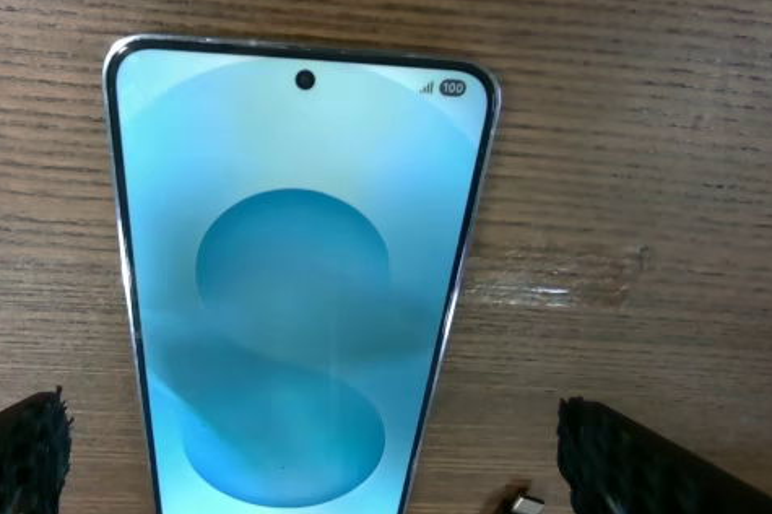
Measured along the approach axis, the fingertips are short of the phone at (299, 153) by 2.5 cm.
